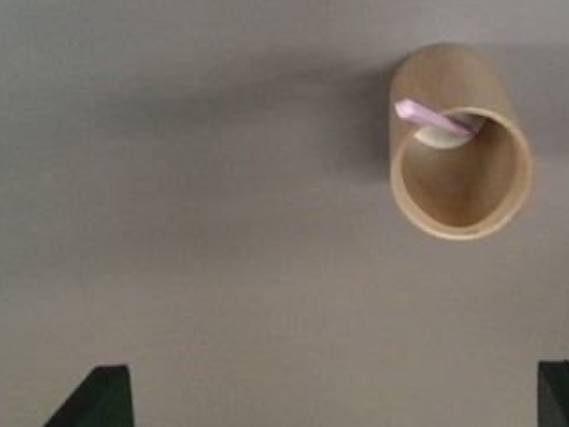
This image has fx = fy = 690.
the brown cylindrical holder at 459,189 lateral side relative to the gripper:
right
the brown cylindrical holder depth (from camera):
43 cm
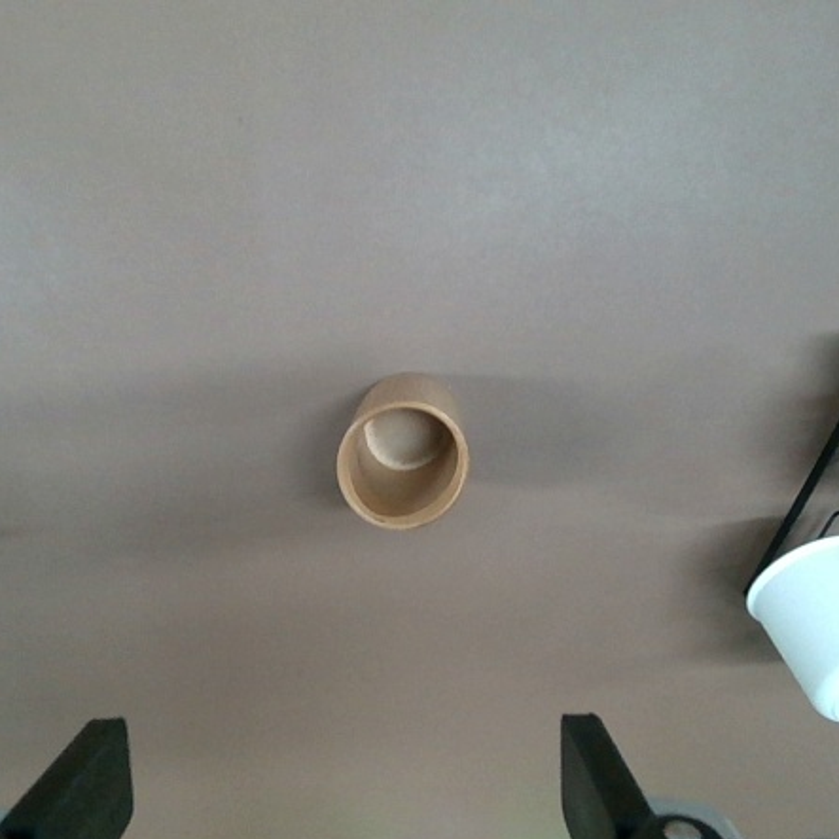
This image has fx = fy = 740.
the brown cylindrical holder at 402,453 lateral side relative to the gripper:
right
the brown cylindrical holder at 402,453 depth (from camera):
56 cm
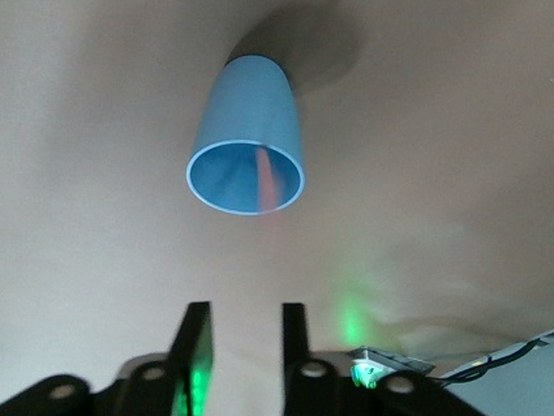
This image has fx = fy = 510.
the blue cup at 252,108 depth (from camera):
32 cm
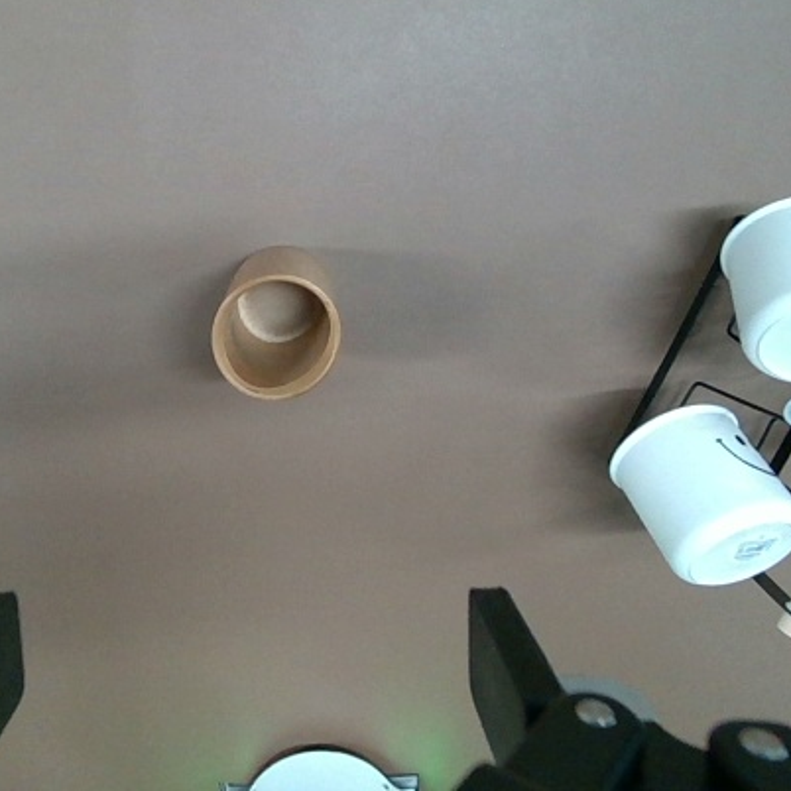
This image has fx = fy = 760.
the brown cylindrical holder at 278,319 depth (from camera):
58 cm
